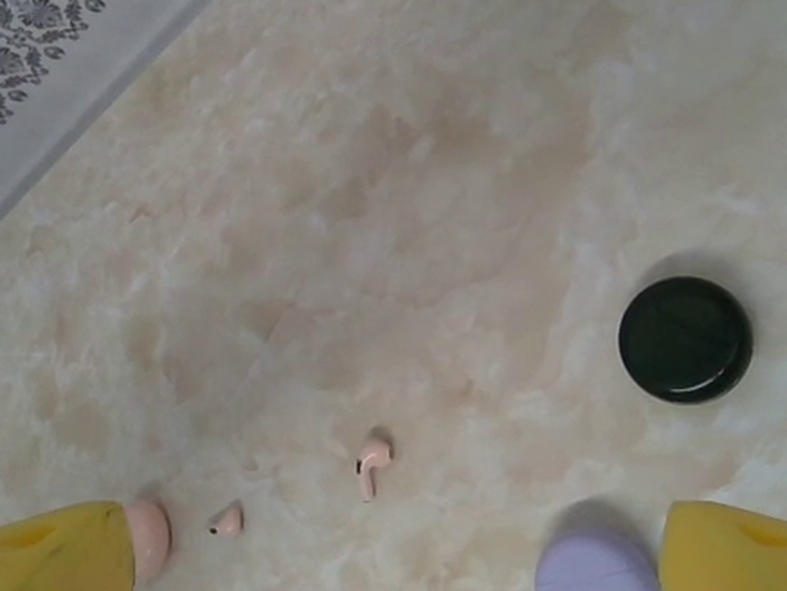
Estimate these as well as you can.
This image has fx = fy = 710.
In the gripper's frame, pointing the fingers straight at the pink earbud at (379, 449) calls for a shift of 0.7 cm to the left and 16.4 cm down.
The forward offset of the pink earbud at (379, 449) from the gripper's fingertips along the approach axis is 21.3 cm.
